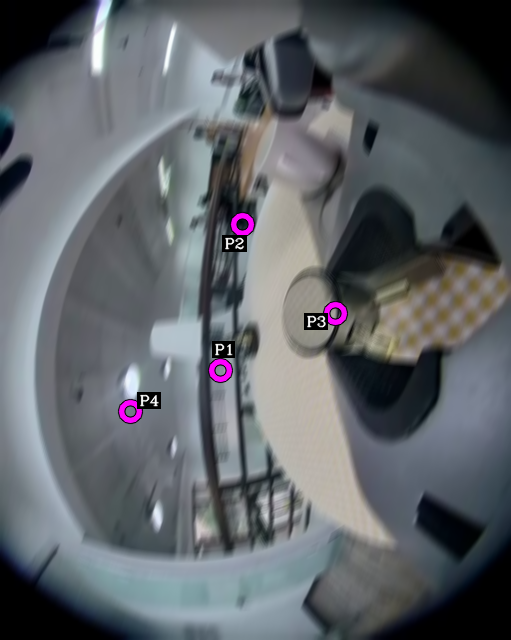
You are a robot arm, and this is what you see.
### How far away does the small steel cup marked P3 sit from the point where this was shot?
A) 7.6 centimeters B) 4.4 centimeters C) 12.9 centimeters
A

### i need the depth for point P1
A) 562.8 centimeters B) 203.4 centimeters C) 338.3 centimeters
A

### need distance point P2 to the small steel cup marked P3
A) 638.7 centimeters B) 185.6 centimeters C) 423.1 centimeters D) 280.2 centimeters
C

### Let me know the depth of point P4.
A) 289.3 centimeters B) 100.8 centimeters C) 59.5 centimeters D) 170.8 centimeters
A

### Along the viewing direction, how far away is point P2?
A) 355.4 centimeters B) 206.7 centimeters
A

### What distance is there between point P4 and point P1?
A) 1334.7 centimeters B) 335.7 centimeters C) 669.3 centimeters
B

